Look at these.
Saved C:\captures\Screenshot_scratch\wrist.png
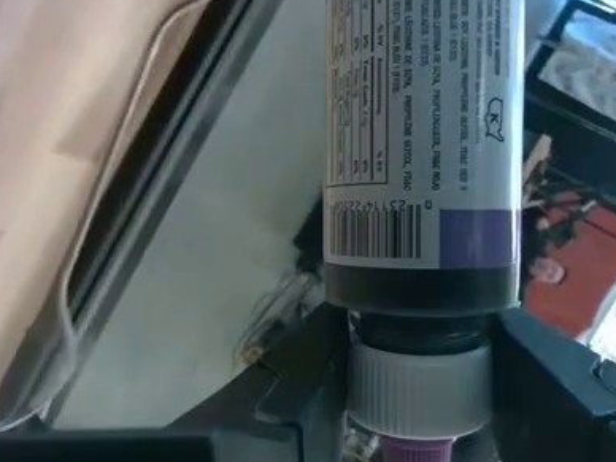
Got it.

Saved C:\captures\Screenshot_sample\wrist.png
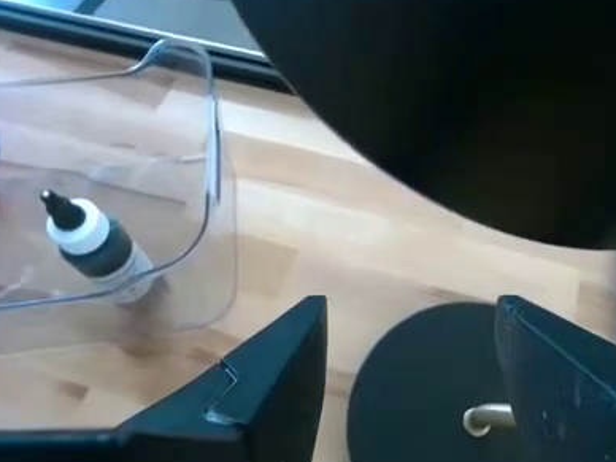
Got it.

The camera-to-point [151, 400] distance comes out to 33.9cm.
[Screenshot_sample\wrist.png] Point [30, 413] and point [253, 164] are 22.6cm apart.
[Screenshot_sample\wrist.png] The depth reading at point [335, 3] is 5.1cm.
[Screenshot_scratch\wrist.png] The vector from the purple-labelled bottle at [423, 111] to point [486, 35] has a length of 1.7cm.
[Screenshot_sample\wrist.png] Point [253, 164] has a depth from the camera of 42.4cm.
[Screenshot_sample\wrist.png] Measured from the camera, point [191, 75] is 47.9cm away.
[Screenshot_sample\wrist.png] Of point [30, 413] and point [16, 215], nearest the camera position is point [30, 413].
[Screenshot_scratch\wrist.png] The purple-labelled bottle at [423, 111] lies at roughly 8.1cm from the camera.
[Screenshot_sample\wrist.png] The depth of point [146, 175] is 43.1cm.
